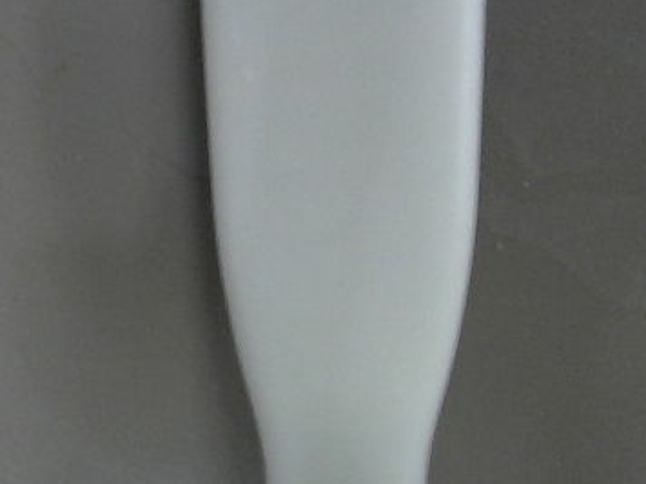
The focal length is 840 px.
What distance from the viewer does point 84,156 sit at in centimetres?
17.2

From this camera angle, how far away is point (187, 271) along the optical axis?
7.00 inches

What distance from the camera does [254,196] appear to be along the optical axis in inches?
5.97

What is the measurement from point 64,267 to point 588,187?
0.11 meters

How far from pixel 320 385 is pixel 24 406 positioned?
0.07m

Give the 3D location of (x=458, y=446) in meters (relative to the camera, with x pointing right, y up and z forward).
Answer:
(0.029, -0.045, 0.188)

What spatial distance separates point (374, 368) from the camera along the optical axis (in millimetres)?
153

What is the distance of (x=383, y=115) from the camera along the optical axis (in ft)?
0.48

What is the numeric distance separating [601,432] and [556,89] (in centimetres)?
7.5

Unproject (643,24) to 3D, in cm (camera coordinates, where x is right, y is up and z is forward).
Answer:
(6.2, 4.3, 16.8)

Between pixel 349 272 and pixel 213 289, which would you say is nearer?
pixel 349 272

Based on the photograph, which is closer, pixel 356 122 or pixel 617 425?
pixel 356 122

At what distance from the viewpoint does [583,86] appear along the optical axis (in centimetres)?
17.0

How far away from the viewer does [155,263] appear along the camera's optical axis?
6.98 inches

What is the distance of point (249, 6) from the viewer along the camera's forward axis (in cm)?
14.8

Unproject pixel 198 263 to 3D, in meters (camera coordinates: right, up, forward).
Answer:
(-0.026, -0.005, 0.177)

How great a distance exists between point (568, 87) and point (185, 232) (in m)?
0.08

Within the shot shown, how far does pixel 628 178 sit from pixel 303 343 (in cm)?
7.6

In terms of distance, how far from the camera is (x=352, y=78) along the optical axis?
0.15 meters

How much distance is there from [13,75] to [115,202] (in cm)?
3.3

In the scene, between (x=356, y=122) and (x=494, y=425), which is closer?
(x=356, y=122)
